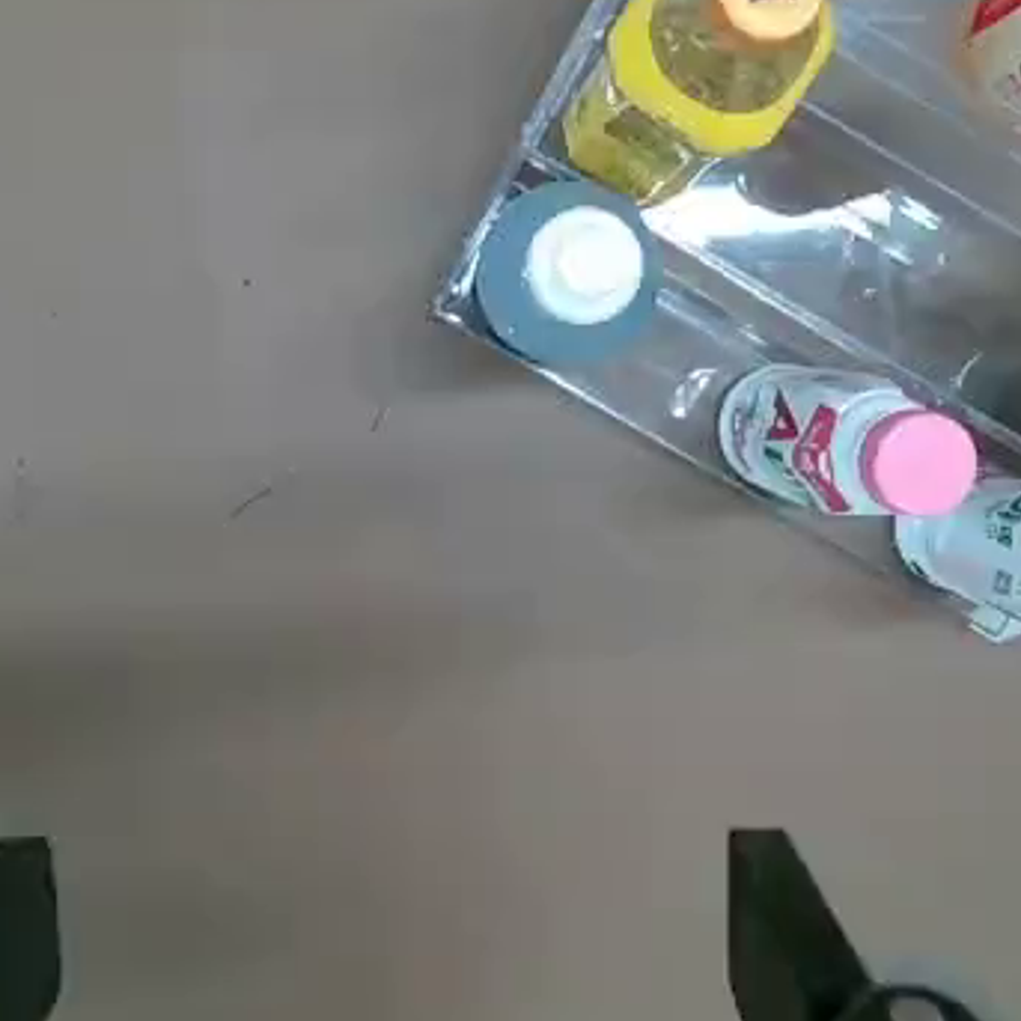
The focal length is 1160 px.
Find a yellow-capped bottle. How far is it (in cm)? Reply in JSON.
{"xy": [721, 37], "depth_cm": 30.9}
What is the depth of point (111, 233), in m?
0.60
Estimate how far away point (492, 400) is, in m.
0.61
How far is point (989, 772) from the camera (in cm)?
63.4
